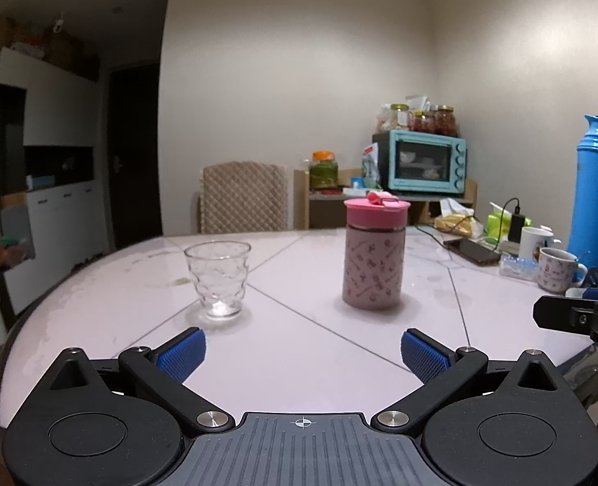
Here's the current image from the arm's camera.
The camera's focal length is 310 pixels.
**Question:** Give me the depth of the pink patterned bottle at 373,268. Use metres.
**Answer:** 0.388 metres

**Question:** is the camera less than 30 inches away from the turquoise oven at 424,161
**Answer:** no

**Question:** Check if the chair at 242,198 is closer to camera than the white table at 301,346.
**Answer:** no

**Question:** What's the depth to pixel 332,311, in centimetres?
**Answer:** 40.7 centimetres

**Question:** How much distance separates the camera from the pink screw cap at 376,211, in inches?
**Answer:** 14.5 inches

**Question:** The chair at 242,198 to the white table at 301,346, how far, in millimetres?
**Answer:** 1185 millimetres

